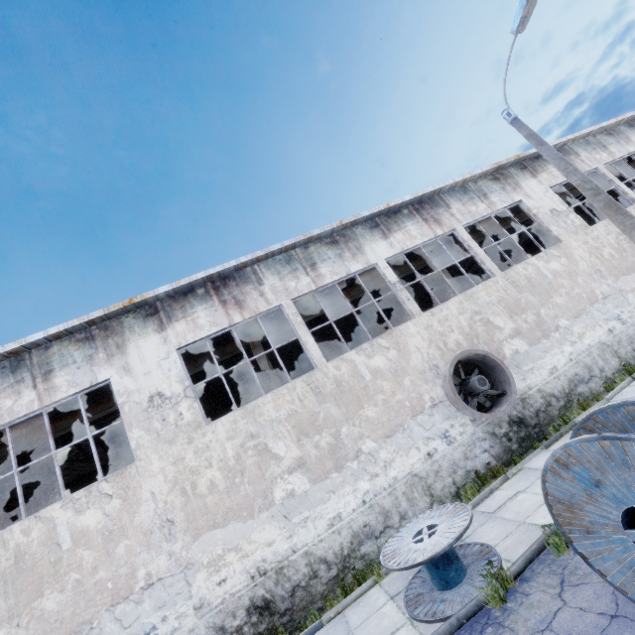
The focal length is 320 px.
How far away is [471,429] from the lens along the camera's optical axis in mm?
10023

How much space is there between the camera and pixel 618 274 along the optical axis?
13406 millimetres

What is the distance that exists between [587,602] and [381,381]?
657cm

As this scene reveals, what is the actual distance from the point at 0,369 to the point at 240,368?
13177 millimetres

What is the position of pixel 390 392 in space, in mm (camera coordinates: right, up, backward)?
(2353, -2417, -10242)

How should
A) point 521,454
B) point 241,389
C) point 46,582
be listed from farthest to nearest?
1. point 241,389
2. point 521,454
3. point 46,582

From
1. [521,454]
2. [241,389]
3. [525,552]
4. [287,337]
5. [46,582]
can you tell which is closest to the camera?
[525,552]

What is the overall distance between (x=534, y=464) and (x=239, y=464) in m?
8.16

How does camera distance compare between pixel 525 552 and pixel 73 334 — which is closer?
pixel 525 552

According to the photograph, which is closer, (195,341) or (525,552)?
(525,552)

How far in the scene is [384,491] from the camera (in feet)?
29.6

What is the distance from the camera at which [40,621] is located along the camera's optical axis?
718 cm

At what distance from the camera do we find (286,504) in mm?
8641

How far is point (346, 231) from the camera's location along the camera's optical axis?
12820 mm

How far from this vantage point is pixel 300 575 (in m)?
8.02

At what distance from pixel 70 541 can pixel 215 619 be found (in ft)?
13.2

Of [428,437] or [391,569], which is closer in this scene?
[391,569]

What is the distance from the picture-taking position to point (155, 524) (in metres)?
8.15

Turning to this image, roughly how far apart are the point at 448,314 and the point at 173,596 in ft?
37.7

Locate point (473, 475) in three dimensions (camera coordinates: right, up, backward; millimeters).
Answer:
(4653, -4712, -9453)

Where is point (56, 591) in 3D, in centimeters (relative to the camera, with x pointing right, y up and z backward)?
(-611, -641, -742)

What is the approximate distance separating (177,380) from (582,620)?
970 cm

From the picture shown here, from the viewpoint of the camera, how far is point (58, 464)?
8.61 metres
